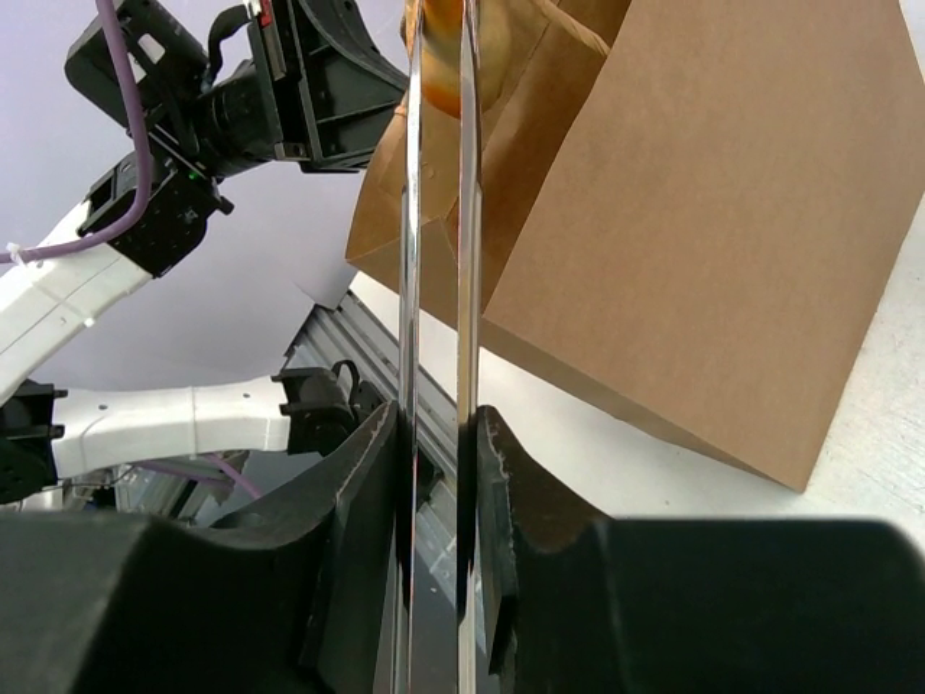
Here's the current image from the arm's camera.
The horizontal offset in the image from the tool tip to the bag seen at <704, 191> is 10.4 centimetres to the right.
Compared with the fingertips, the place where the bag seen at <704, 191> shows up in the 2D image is higher.
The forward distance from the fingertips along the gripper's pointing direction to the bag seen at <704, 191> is 11.7 centimetres.
